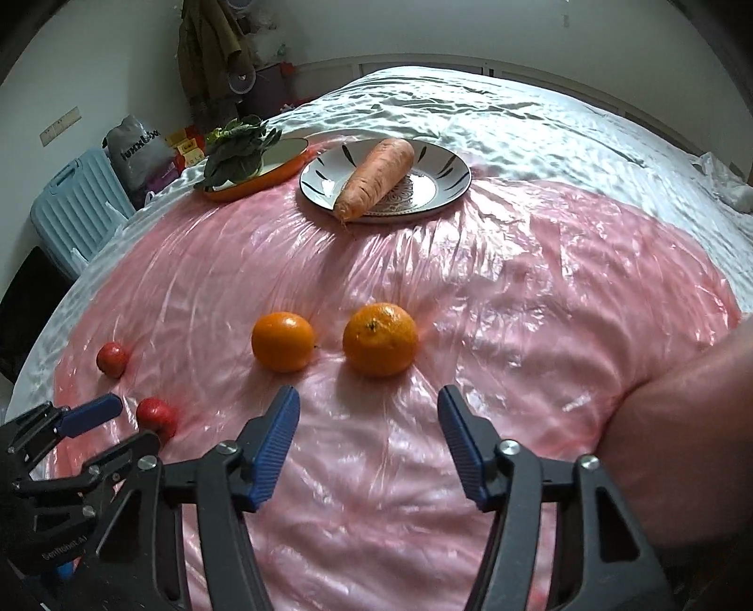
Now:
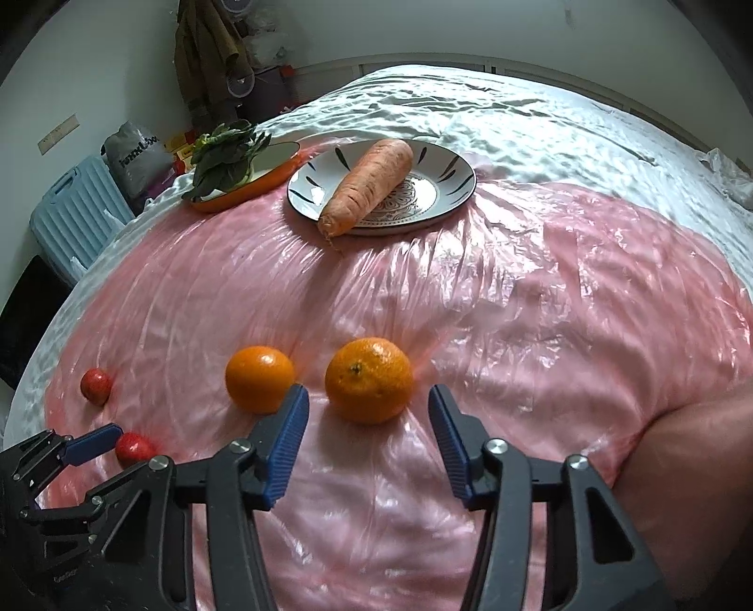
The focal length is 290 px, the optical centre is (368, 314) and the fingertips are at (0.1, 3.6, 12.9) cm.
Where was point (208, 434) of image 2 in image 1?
[231, 394]
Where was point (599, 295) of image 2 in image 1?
[579, 275]
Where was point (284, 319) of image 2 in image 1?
[302, 292]
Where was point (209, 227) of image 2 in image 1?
[225, 213]
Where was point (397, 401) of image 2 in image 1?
[405, 356]
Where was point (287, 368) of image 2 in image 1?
[309, 330]
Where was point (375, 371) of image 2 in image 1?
[388, 327]
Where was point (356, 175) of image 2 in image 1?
[366, 169]
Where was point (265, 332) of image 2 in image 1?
[285, 303]
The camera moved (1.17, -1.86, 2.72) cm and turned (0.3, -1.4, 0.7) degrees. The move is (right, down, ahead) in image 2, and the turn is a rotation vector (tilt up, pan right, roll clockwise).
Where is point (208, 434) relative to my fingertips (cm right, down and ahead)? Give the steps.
Same point in image 1: (231, 394)
Lens distortion: too large to triangulate
Depth by eye ≈ 14.6 cm
Right of the camera ≈ -9.8 cm
Down from the camera ≈ 7.3 cm
From the fingertips = (right, down, depth) - fingertips = (-9.8, 7.3, 14.6) - (0.1, 3.6, 12.9) = (-9.9, 3.7, 1.7) cm
Between the fingers? no
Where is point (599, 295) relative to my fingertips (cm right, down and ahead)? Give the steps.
Same point in image 1: (579, 275)
Lens distortion: too large to triangulate
Depth by eye ≈ 15.2 cm
Right of the camera ≈ 15.9 cm
Down from the camera ≈ -1.3 cm
From the fingertips = (right, down, depth) - fingertips = (15.9, -1.3, 15.2) - (0.1, 3.6, 12.9) = (15.8, -4.9, 2.3) cm
Between the fingers? no
